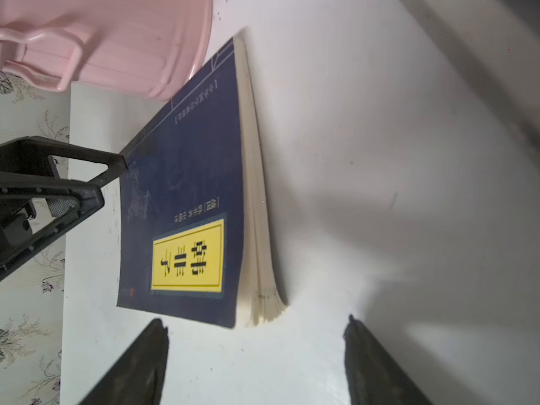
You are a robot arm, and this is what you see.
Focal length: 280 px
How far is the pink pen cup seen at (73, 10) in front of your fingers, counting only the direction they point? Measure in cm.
9.3 cm

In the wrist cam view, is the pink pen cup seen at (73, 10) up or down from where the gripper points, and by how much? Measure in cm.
Up: 9.5 cm

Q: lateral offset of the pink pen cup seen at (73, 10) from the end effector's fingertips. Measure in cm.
Left: 8.7 cm

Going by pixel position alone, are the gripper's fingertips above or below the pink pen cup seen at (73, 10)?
Below

